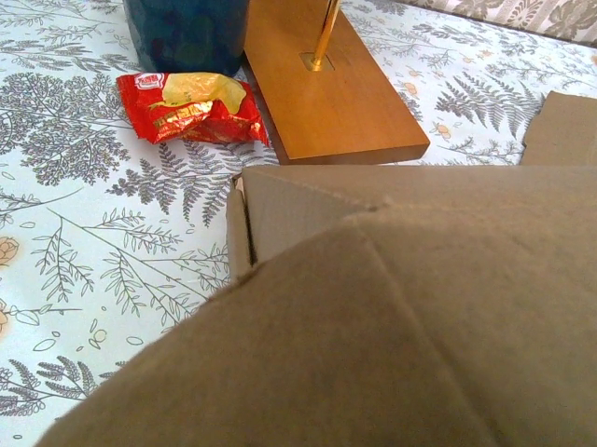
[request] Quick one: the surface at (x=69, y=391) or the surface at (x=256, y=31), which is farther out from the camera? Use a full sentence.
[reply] From the camera's viewpoint, the farther of the surface at (x=256, y=31) and the surface at (x=69, y=391) is the surface at (x=256, y=31).
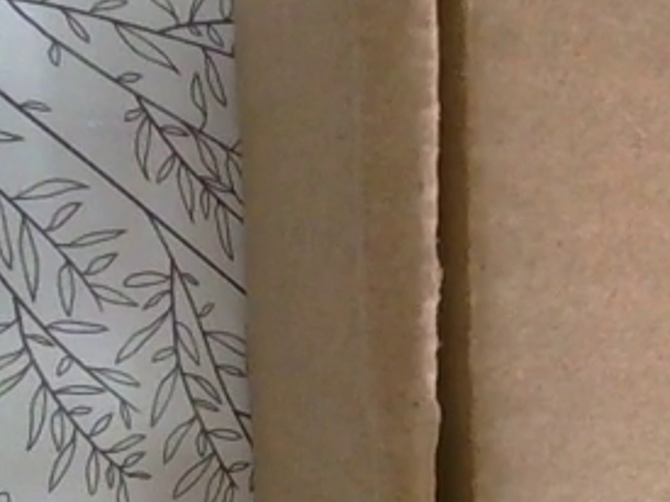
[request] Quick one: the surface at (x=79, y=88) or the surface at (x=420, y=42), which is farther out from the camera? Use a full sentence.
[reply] From the camera's viewpoint, the farther of the surface at (x=420, y=42) and the surface at (x=79, y=88) is the surface at (x=79, y=88).
